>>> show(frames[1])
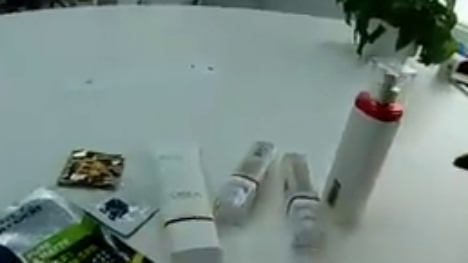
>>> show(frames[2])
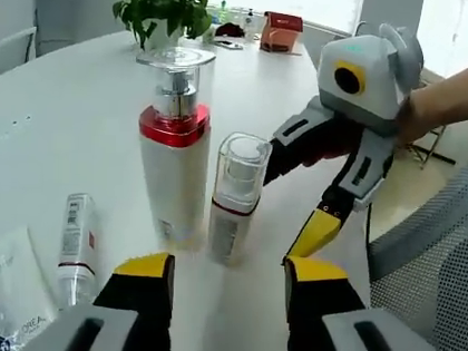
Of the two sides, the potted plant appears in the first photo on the right.
